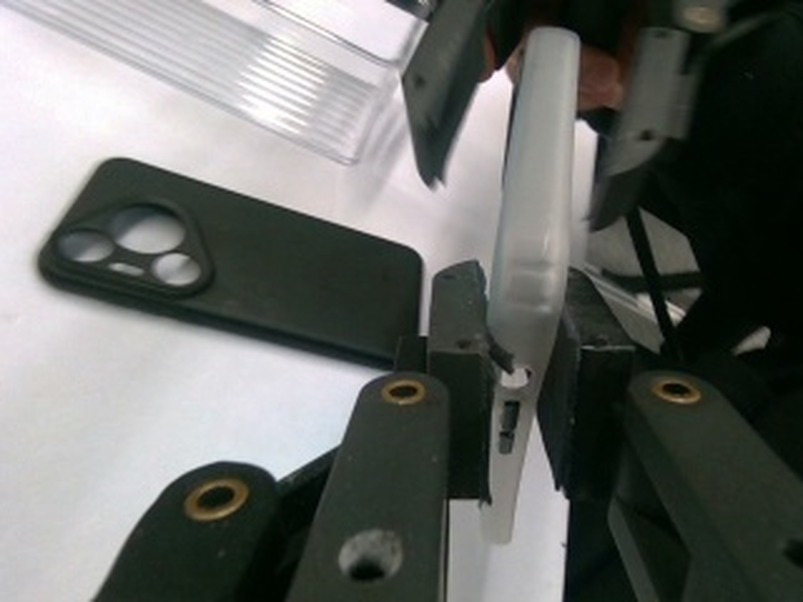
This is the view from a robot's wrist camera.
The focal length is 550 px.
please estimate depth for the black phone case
Roughly 25.4 cm.
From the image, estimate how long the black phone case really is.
Roughly 15.9 cm.
